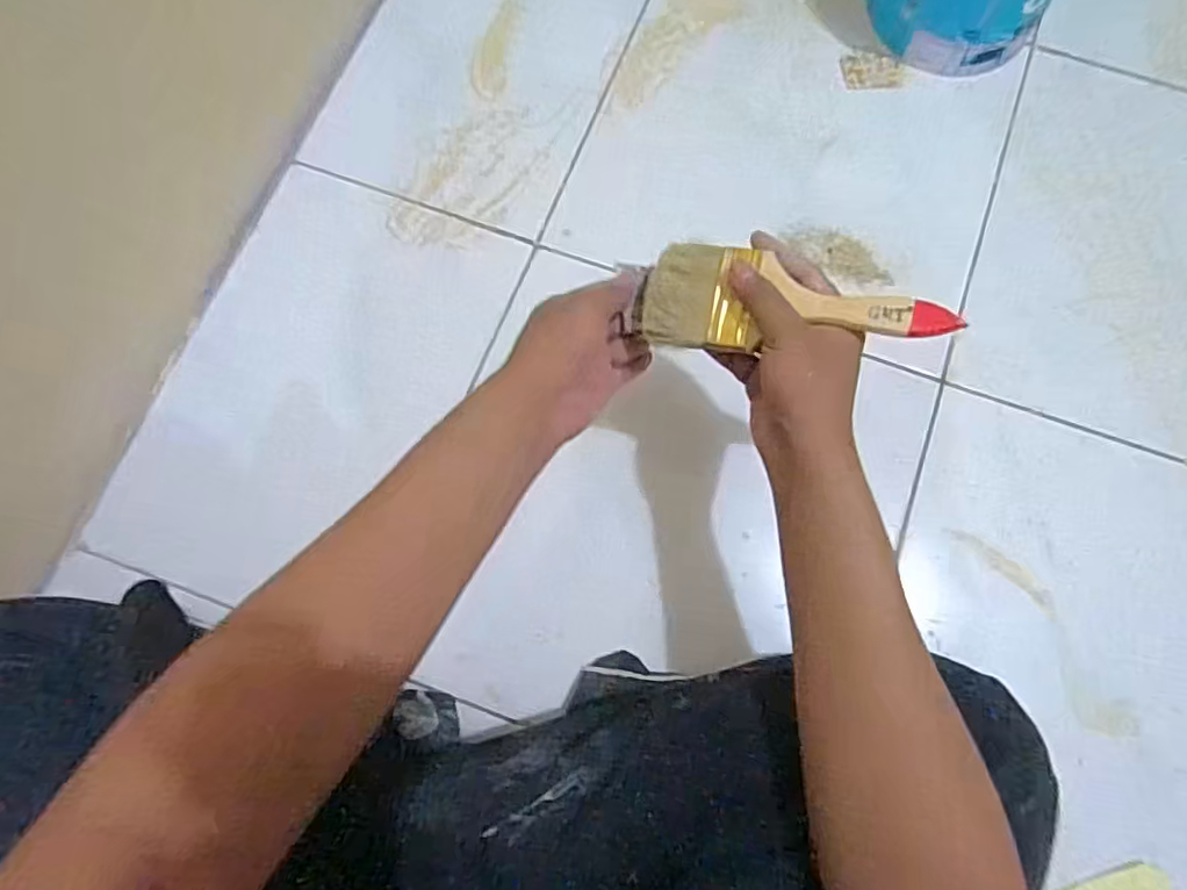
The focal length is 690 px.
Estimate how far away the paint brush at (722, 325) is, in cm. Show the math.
Edge pixels: (636, 293), (965, 321)
Actual span across the line of sight ~ 20.3 cm
Span in pixels = sqrt((965 - 636)**2 + (321 - 293)**2) = 330 px
Depth = focal length * actual span / span in pixels = 690 * 20.3 / 330 = 42.4 cm
